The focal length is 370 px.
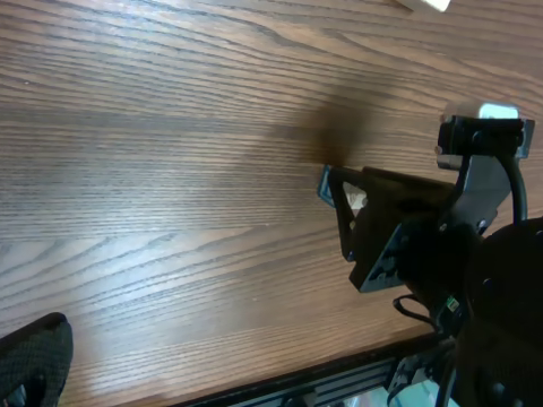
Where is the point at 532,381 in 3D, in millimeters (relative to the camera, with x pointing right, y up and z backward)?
(48, -33, -69)

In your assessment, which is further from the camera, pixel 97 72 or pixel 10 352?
pixel 97 72

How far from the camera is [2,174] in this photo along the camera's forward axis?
21.5 cm

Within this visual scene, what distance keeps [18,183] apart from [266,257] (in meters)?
0.20

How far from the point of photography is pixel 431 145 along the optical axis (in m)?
0.38

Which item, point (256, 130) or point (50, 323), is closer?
point (50, 323)

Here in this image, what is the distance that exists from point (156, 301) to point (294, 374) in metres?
0.22

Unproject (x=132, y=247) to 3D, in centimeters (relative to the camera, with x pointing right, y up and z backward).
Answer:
(-10.6, -3.3, -27.5)

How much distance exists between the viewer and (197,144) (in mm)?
264

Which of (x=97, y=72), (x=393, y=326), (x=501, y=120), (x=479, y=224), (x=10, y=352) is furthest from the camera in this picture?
(x=393, y=326)

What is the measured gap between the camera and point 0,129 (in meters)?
0.20

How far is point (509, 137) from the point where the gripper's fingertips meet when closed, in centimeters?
17.2

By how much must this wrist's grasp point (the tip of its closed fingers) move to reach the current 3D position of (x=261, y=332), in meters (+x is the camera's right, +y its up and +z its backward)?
(-0.006, -0.102, -0.291)

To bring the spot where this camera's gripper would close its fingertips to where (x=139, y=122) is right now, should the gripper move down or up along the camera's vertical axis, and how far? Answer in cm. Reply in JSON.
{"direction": "up", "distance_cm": 8.7}

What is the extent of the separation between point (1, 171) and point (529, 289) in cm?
27.1

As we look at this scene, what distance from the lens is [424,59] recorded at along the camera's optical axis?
324 mm

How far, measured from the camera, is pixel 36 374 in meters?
0.08

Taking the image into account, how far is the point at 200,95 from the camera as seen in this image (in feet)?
0.82

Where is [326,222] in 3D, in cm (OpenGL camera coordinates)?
(5.2, -1.8, -35.7)

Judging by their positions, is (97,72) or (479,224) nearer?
(97,72)

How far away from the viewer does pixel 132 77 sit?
225 mm

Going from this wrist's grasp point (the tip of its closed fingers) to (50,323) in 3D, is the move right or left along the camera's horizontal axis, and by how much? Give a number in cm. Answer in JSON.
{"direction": "left", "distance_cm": 4.7}

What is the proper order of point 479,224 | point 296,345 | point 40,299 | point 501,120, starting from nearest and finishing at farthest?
point 501,120, point 479,224, point 40,299, point 296,345

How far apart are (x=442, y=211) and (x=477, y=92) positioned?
8.68 inches

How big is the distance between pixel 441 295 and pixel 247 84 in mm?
186

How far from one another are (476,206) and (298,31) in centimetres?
16.6

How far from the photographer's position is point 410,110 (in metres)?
0.34
